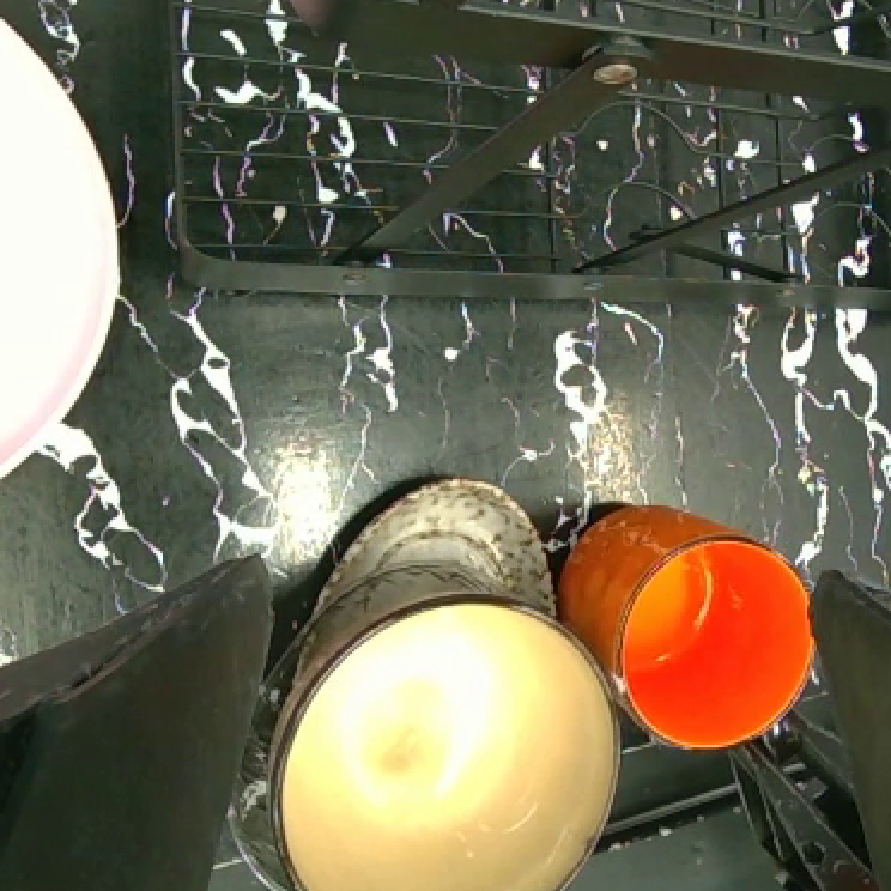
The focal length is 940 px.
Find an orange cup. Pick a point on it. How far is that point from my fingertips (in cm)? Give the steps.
Where the fingertips would meet: pixel (547, 588), depth ≈ 14.9 cm
Orange cup: pixel (686, 607), depth ≈ 43.5 cm
Forward = object depth - fingertip depth = 43.5 - 14.9 = 28.6 cm
Right of the fingertips ≈ 6.1 cm
Down from the fingertips ≈ 4.6 cm
Distance = √(forward² + right² + down²) = √(28.6² + 6.1² + 4.6²) = 29.6 cm
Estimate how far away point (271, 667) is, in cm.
37.8
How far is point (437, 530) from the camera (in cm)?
40.2
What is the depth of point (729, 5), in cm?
46.9
